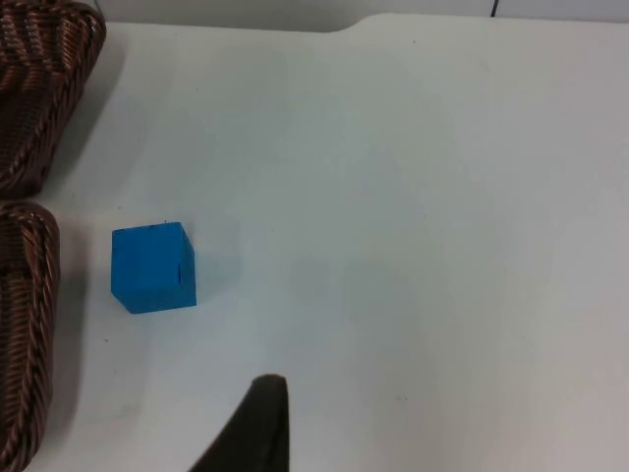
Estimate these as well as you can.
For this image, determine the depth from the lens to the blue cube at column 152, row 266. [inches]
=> 16.7 inches.
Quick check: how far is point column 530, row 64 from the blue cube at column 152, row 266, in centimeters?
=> It comes to 38.4 centimeters.
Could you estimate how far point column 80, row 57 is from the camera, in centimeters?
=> Roughly 49.2 centimeters.
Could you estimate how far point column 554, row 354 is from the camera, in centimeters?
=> About 43.5 centimeters from the camera.
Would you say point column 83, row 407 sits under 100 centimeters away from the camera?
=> yes
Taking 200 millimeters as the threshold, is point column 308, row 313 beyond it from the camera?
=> yes
